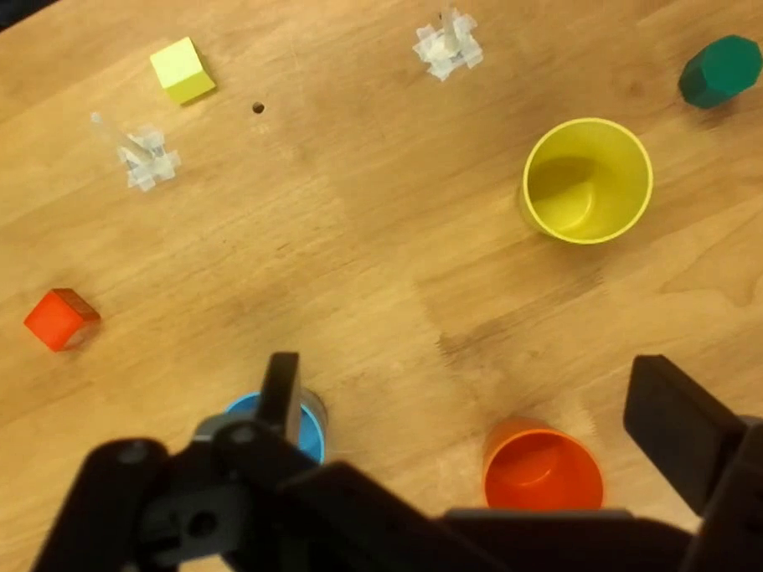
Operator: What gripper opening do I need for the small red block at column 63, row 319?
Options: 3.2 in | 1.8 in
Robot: 1.8 in
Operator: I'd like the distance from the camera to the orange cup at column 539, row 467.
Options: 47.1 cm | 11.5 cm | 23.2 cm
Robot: 47.1 cm
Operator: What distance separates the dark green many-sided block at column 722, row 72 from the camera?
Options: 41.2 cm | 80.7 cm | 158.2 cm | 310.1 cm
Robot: 41.2 cm
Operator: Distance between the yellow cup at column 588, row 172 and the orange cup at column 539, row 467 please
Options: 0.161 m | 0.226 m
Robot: 0.226 m
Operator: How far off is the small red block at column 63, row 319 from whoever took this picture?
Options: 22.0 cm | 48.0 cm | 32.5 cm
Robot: 48.0 cm
